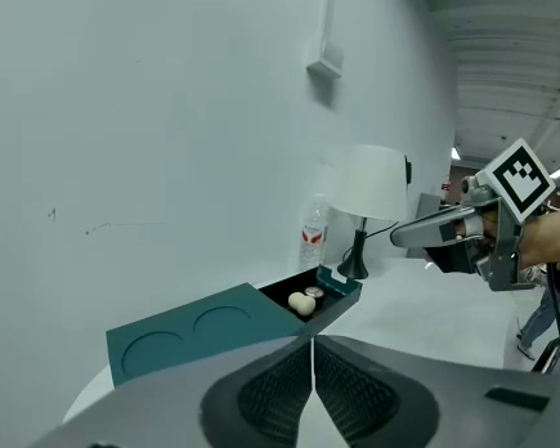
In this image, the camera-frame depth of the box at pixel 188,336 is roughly 21.7 cm.
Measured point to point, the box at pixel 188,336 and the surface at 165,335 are 3.2 cm apart.
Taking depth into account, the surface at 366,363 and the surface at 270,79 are 48.4 cm apart.
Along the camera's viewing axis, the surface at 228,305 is 28.5 cm out.
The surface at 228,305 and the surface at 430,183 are 149.4 cm apart.
